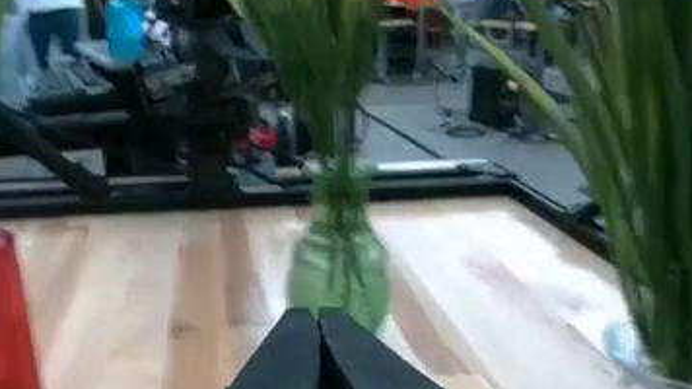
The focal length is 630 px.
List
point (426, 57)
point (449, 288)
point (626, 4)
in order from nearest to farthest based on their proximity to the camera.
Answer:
point (626, 4)
point (449, 288)
point (426, 57)

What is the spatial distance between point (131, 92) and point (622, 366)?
93.1cm

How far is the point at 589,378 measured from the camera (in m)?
0.43

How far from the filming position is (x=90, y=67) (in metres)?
1.18

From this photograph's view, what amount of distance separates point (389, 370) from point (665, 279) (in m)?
0.15

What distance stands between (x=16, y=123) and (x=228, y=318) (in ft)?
1.22

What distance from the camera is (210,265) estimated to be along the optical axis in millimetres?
586

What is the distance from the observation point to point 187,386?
15.63 inches

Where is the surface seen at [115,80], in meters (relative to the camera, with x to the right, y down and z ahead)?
(-0.378, -0.187, 0.997)

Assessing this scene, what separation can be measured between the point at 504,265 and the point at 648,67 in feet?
1.45

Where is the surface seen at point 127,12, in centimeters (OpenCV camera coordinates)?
(-40.0, -33.2, 111.8)

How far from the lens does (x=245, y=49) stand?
561mm

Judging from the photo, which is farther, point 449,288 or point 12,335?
point 449,288

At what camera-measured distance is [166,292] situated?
528 mm

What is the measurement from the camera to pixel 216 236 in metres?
0.66

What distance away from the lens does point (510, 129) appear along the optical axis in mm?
5216

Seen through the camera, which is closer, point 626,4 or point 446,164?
point 626,4

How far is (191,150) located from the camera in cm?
72.4

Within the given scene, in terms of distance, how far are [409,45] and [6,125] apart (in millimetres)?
6549

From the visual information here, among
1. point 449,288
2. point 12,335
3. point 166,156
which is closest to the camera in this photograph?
point 12,335

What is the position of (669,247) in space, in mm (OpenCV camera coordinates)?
(92, 16, 195)

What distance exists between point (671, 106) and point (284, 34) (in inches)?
8.91

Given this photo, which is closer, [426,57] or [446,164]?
[446,164]
